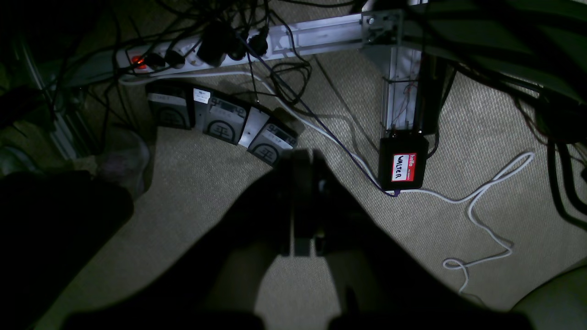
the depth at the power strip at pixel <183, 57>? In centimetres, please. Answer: 49.5
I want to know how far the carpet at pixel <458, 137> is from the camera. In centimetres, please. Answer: 67.5
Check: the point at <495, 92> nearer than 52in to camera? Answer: yes
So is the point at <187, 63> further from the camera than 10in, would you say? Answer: yes
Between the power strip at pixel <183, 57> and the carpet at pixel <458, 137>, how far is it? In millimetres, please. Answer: 703
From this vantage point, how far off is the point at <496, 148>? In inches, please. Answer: 26.7
